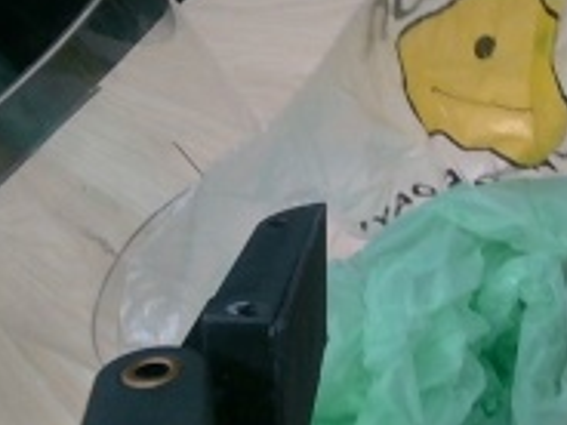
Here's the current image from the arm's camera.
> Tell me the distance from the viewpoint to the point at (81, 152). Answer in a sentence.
The point at (81, 152) appears at a camera distance of 9.6 in.
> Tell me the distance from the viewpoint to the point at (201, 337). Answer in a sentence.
The point at (201, 337) appears at a camera distance of 3.0 in.
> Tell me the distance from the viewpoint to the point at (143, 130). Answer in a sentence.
The point at (143, 130) appears at a camera distance of 10.2 in.
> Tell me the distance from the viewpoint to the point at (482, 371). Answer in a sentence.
The point at (482, 371) appears at a camera distance of 7.3 in.
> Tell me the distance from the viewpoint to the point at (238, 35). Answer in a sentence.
The point at (238, 35) appears at a camera distance of 20.9 in.
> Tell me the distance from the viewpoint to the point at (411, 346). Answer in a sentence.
The point at (411, 346) appears at a camera distance of 7.2 in.
